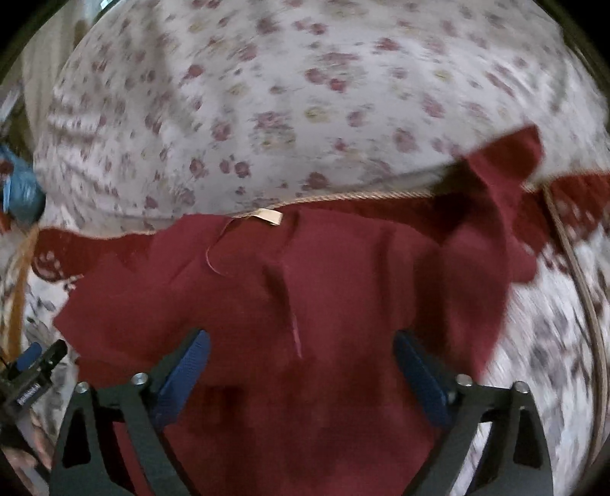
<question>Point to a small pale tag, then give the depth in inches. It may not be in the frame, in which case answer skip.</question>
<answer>(268, 216), 10.3 inches</answer>
